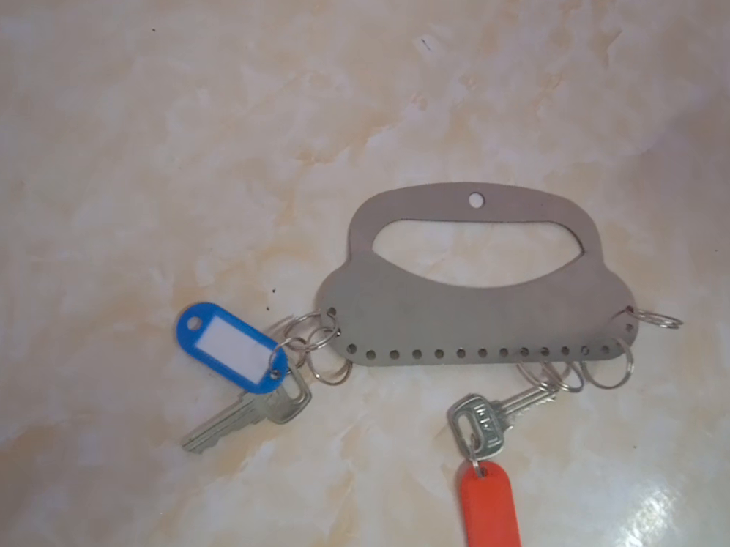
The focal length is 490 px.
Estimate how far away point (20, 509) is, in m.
0.183
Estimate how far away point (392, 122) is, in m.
0.240
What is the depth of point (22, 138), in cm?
21.0
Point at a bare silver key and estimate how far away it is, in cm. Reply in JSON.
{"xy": [277, 406], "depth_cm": 20.5}
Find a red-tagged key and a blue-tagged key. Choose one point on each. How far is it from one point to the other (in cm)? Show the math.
Red-tagged key: pixel (487, 494), depth ≈ 20.8 cm
Blue-tagged key: pixel (218, 339), depth ≈ 20.4 cm
Gap across the image ≈ 12.8 cm
Depth gap = 20.8 - 20.4 = 0.4 cm
Total distance = sqrt(gap across the image^2 + depth gap^2) = sqrt(12.8^2 + 0.4^2) = 12.8 cm
